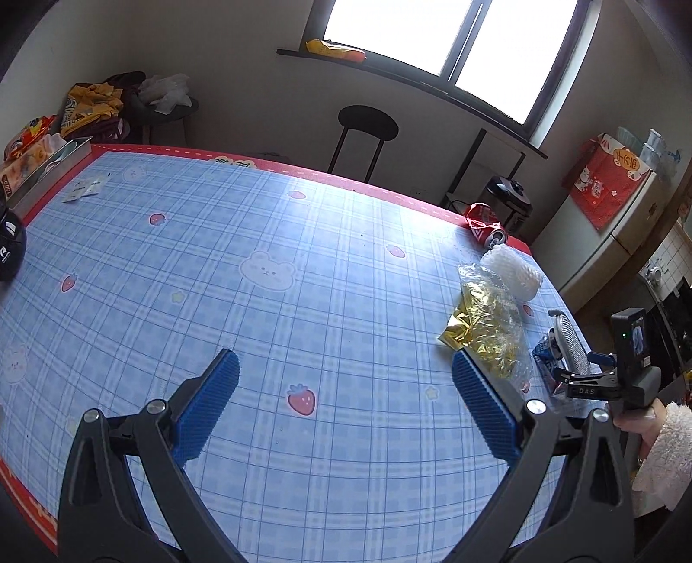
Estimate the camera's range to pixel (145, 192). About 32.6 centimetres.
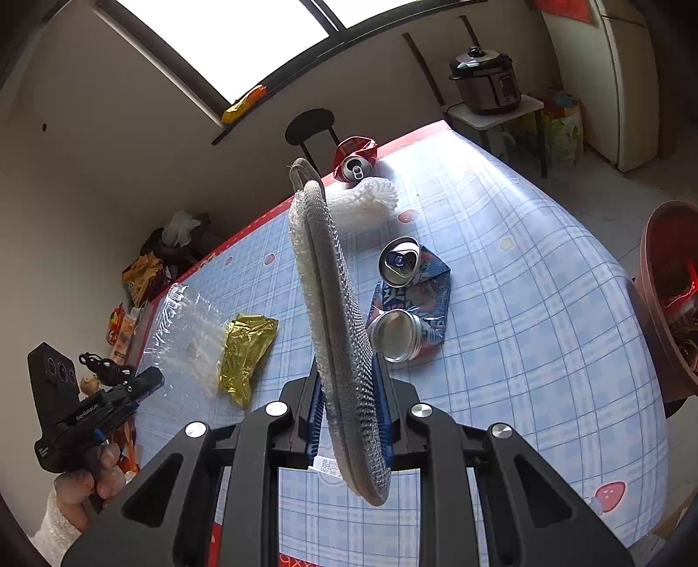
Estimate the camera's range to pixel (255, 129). About 107.0 centimetres.
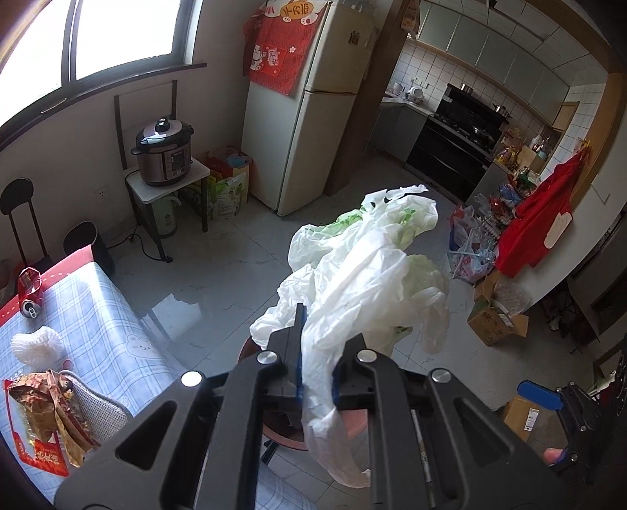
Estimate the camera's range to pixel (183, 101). About 102.0 centimetres.
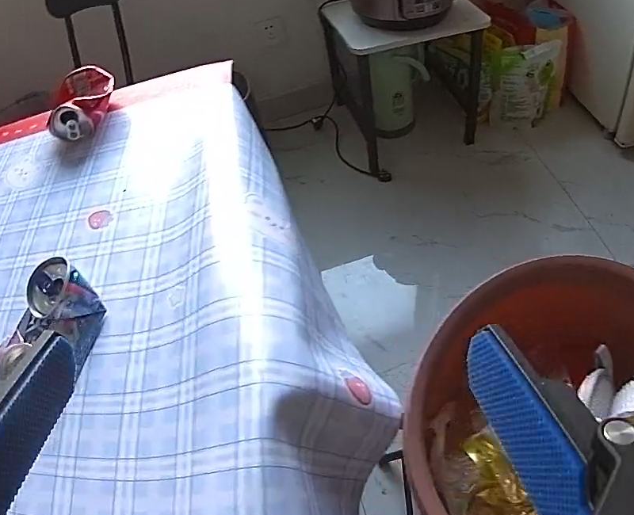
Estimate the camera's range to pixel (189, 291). About 35.0 centimetres.
